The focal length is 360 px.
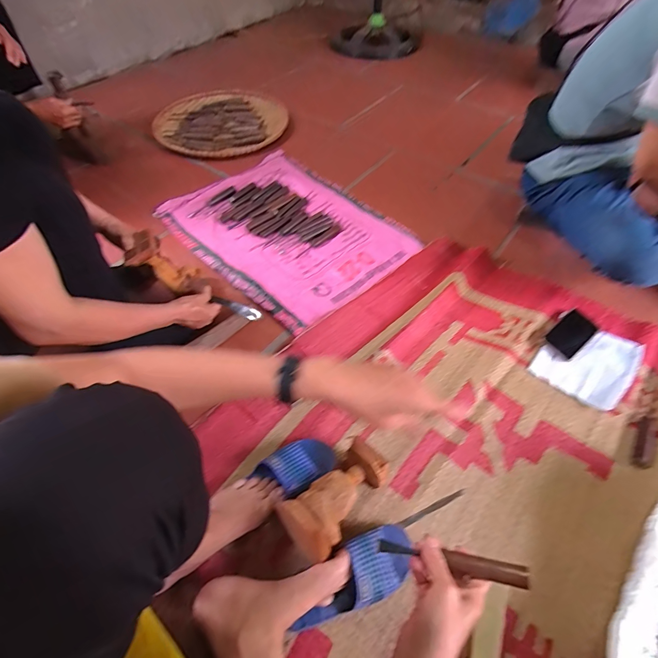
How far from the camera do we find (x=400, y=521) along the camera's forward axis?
1.997ft

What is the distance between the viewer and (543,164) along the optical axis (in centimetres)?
91.4

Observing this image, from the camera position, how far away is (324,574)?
0.501 m

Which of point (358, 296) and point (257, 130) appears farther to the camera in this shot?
point (257, 130)

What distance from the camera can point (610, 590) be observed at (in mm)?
545

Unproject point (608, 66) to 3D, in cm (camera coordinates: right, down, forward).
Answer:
(59.2, -55.5, 76.4)

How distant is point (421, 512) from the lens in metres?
0.617

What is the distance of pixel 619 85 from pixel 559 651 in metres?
1.030

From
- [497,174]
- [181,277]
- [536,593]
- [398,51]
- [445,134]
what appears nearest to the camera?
[536,593]

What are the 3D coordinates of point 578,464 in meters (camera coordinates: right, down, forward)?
(0.460, 0.249, 0.665)

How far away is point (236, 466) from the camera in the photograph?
65.5cm

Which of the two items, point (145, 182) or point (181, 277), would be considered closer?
point (181, 277)

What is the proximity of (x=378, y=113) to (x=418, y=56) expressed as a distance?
1.927ft

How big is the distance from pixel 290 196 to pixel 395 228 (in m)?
0.345

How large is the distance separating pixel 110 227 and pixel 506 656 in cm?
102.5

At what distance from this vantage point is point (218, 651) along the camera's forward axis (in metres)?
0.428

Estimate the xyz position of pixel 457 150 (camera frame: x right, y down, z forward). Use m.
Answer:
(0.537, -0.744, 1.506)

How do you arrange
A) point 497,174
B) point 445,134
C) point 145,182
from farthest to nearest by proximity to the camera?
point 445,134
point 497,174
point 145,182

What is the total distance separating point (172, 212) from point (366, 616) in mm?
1059

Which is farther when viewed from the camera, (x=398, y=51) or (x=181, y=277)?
(x=398, y=51)

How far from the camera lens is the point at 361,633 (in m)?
0.522

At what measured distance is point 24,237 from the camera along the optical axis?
0.443 meters

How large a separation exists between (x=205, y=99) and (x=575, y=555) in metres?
1.783
